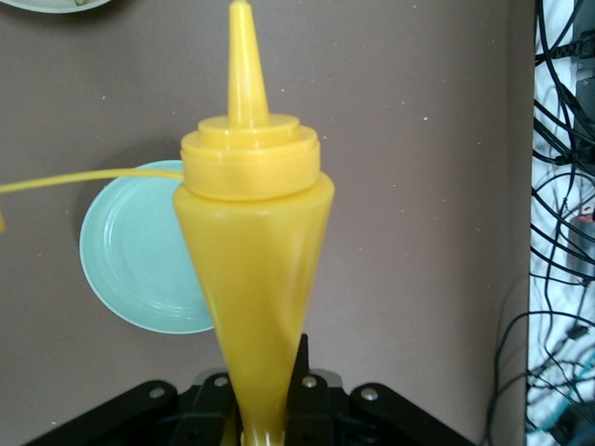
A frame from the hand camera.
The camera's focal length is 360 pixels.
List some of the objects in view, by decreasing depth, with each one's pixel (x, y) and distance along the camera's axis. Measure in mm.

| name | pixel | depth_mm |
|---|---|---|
| black cable | [498, 390] | 606 |
| turquoise plate | [135, 257] | 391 |

